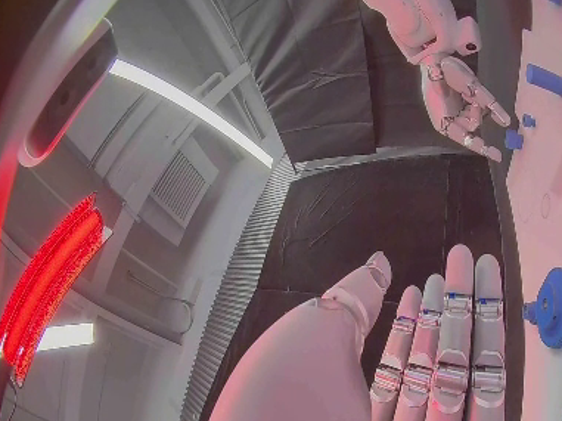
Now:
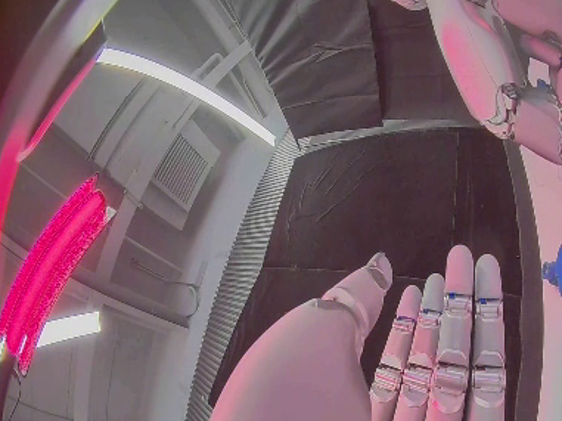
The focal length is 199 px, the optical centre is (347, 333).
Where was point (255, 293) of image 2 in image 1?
[249, 314]
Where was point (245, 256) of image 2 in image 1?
[240, 276]
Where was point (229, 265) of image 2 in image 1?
[223, 284]
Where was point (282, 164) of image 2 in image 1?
[279, 186]
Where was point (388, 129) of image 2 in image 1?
[381, 156]
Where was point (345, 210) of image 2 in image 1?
[339, 236]
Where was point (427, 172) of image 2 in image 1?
[418, 199]
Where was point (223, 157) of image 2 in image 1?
[221, 176]
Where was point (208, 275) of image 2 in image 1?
[203, 293]
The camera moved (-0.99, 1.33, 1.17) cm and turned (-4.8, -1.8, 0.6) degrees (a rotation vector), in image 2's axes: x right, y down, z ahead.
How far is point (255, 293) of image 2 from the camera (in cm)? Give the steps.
Match in image 1: (249, 314)
Lens distortion: too large to triangulate
Depth by eye ~ 107.8 cm
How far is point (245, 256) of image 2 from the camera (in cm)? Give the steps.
Match in image 1: (240, 276)
Lens distortion: too large to triangulate
Depth by eye ~ 124.2 cm
